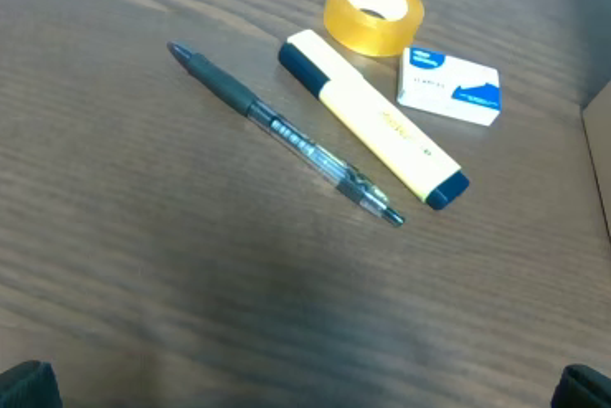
**Question:** If you measured the yellow highlighter at x=398, y=142 with a tape, what would you get along its longest side? I need it in mm. No need to be exact.
**Answer:** 116 mm

**Question:** Could a parallel gripper set to 40 mm close around the yellow highlighter at x=398, y=142? Return a boolean.
**Answer:** True

**Question:** So how far away from us is the yellow highlighter at x=398, y=142 in this picture? I need it in mm. No need to be exact.
**Answer:** 252 mm

**Question:** Let me check the distance from the black pen at x=233, y=93 to the yellow highlighter at x=398, y=142. I need it in mm. No need to be exact.
**Answer:** 81 mm

